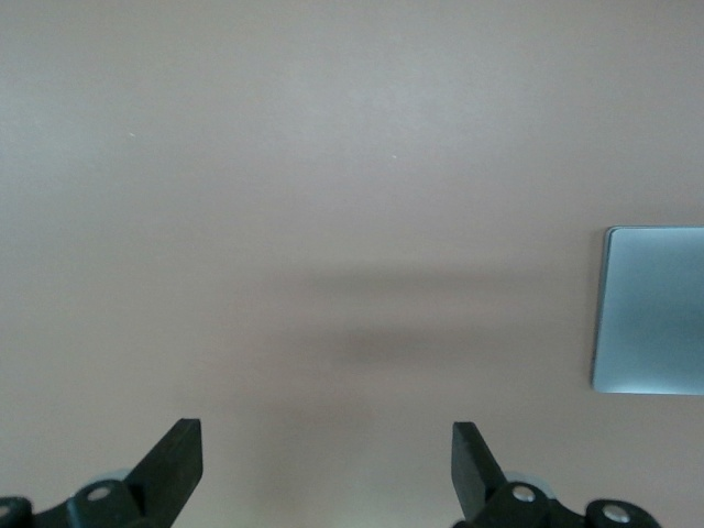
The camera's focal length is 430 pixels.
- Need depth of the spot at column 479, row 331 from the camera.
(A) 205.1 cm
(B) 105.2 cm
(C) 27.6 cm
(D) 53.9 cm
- D
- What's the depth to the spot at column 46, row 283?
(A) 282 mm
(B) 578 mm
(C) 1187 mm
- B
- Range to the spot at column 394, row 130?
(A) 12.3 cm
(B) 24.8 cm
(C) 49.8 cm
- C
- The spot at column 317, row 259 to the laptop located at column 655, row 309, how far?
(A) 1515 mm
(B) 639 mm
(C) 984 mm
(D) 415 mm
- D
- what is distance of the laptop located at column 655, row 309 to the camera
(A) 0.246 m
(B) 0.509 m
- B
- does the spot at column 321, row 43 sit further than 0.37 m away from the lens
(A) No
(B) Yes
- B
